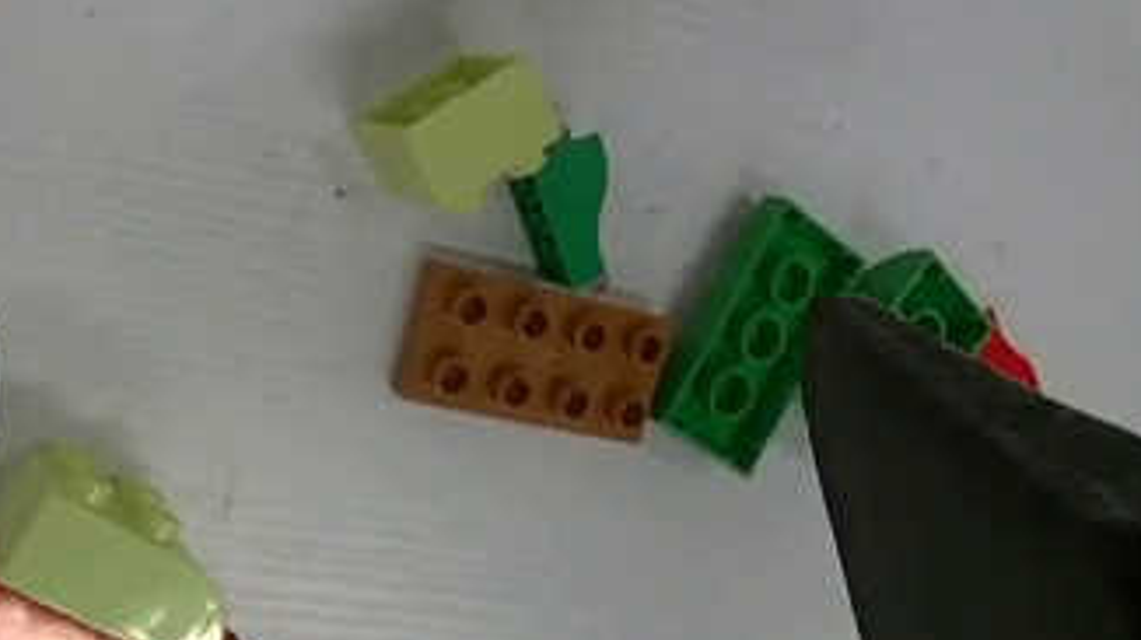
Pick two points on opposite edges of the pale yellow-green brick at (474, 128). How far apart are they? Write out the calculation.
True span ~ 3.9 cm
Endpoints: (384, 182), (544, 87)
Apparent span = sqrt((544 - 384)**2 + (182 - 87)**2) = 186 px
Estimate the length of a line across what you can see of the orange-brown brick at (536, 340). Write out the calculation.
True span ~ 3.1 cm
Endpoints: (516, 422), (549, 290)
Apparent span = sqrt((549 - 516)**2 + (422 - 290)**2) = 136 px
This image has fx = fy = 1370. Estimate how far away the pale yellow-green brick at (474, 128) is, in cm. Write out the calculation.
Distance from the camera = focal length * true span / apparent span = 1370 * 3.9 / 186 = 28.7 cm
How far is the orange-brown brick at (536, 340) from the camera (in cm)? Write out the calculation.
Distance from the camera = focal length * true span / apparent span = 1370 * 3.1 / 136 = 31.2 cm
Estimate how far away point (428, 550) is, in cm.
32.0
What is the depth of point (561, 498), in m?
0.333
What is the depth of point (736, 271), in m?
0.335
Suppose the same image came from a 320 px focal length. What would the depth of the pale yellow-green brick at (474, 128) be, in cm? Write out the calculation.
Distance from the camera = focal length * true span / apparent span = 320 * 3.9 / 186 = 6.7 cm
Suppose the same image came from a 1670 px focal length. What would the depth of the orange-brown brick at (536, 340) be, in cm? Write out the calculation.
Distance from the camera = focal length * true span / apparent span = 1670 * 3.1 / 136 = 38.1 cm
